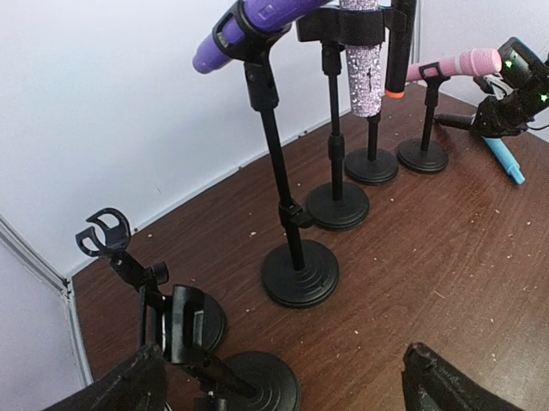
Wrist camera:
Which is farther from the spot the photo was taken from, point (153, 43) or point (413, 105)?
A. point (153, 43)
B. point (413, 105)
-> B
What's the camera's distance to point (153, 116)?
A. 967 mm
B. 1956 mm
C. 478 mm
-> C
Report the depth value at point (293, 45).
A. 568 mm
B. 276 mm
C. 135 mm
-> A
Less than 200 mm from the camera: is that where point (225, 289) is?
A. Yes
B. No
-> B
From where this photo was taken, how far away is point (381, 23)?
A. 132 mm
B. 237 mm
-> B
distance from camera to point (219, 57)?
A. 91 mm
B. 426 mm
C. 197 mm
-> C
